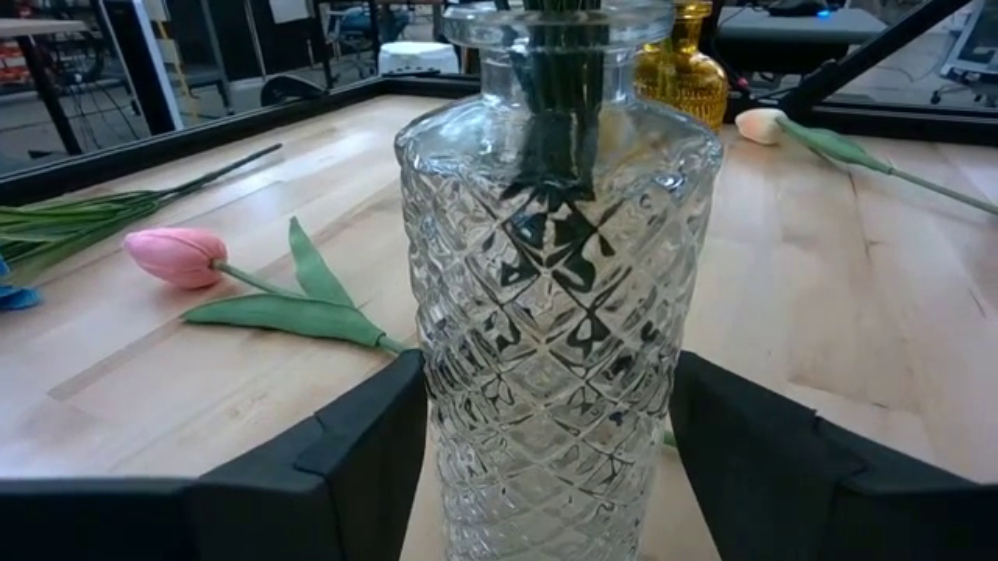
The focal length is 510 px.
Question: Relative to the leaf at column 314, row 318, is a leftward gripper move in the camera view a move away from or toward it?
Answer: toward

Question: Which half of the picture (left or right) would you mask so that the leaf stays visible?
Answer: right

